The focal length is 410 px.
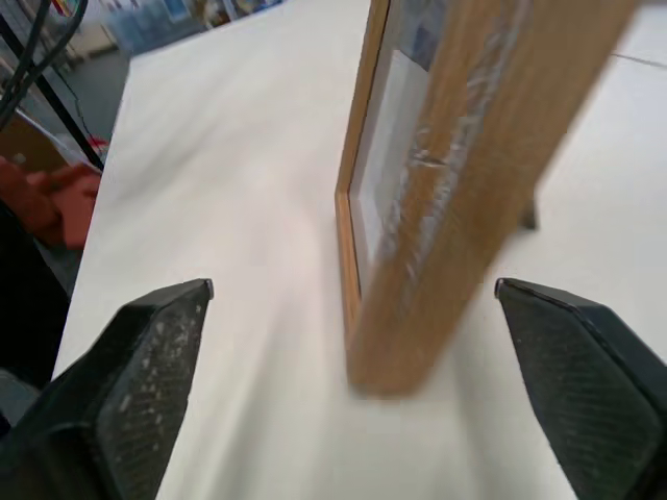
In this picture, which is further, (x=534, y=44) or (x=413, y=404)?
(x=413, y=404)

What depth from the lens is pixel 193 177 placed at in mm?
327

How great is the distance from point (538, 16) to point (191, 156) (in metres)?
0.330

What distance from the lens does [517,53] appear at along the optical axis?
2.91 inches

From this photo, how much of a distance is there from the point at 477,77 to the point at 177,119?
0.419 meters

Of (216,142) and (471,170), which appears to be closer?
(471,170)

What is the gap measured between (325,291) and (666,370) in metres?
0.145

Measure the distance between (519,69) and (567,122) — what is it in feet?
0.050

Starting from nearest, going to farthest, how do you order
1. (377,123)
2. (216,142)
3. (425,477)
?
(425,477) < (377,123) < (216,142)

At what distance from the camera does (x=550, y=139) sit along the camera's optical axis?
0.273 feet

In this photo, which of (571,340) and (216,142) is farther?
(216,142)

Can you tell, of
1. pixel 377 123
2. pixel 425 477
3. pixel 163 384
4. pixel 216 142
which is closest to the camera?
pixel 163 384

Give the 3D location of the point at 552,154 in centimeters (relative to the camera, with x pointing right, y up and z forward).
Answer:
(4.7, 2.0, 8.5)

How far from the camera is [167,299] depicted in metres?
0.080

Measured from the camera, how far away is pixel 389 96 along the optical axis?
0.159m

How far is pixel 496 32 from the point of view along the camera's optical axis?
0.240 ft

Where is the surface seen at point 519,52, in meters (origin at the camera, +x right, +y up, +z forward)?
(0.035, 0.036, 0.074)

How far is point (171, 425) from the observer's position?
0.246 ft

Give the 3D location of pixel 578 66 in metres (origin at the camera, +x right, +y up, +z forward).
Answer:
(0.046, 0.033, 0.074)

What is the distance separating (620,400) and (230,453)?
128 millimetres

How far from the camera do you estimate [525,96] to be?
79mm

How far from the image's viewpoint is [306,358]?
0.557 feet
